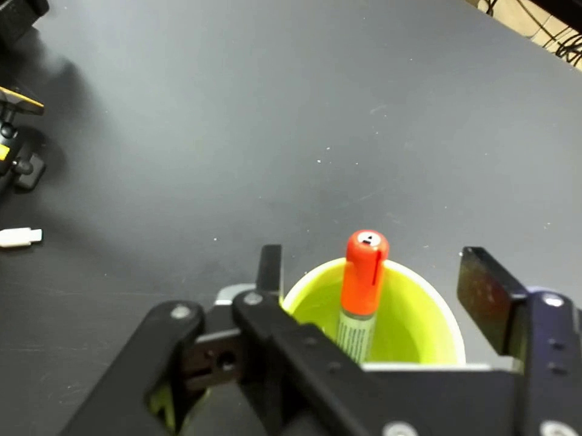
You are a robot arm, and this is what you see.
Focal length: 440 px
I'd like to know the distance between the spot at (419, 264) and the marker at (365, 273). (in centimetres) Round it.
15 cm
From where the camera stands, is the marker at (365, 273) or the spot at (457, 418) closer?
The spot at (457, 418) is closer to the camera.
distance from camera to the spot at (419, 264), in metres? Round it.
I'd estimate 0.31 m.
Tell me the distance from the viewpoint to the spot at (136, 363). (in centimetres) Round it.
About 9 cm from the camera.
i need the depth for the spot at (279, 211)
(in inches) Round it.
Roughly 12 in.
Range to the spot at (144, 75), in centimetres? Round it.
It's about 34 cm away.
